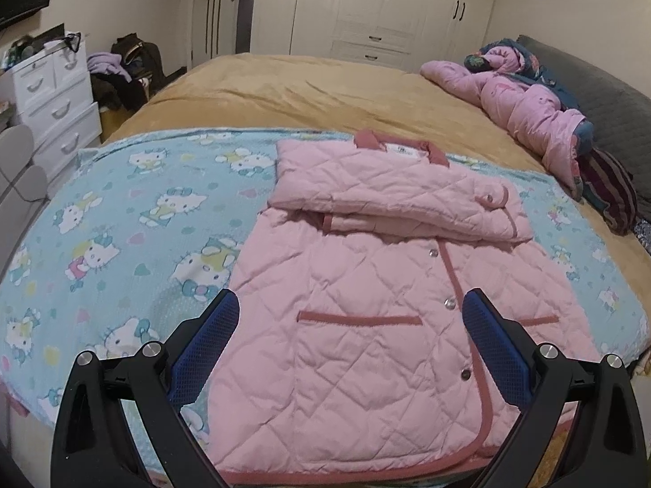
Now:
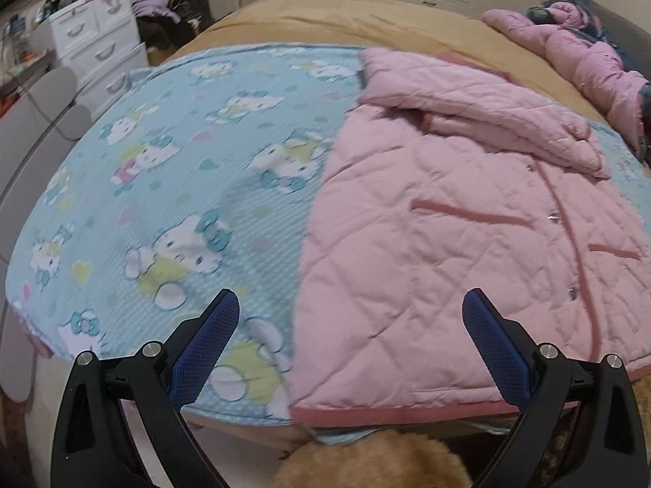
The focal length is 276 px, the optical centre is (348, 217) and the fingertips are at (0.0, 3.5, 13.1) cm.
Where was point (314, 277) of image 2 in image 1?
[218, 380]
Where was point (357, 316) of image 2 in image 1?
[249, 409]
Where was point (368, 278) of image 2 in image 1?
[258, 382]
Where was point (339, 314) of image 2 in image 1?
[236, 408]
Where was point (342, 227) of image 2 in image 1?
[238, 340]
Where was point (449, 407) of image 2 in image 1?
[333, 474]
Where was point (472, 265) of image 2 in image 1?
[350, 366]
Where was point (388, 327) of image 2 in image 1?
[275, 417]
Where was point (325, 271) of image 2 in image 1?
[225, 376]
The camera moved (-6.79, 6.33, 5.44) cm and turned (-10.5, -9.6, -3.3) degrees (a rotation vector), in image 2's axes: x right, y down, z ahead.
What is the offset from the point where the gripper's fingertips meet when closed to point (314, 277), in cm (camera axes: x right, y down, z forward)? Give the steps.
Match in image 1: (218, 380)
Lens distortion: too large to triangulate
Estimated depth ≈ 19.7 cm
Right of the camera = (x − centre x) × depth ÷ focal length = (314 − 348) × 19.7 ÷ 276 = -2.4 cm
Down from the camera = (y − centre y) × depth ÷ focal length = (277 − 217) × 19.7 ÷ 276 = 4.3 cm
Offset = (right, down, depth) − fingertips = (-2.4, 4.3, 19.7) − (0.0, 3.5, 13.1) = (-2.4, 0.8, 6.6) cm
Between the fingers? no
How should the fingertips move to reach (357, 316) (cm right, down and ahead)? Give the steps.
Match in image 1: (249, 409)
Lens distortion: too large to triangulate
Estimated depth ≈ 18.0 cm
Right of the camera ≈ 0.6 cm
Down from the camera ≈ 6.8 cm
Offset = (right, down, depth) − fingertips = (0.6, 6.8, 18.0) − (0.0, 3.5, 13.1) = (0.6, 3.3, 4.9) cm
Between the fingers? no
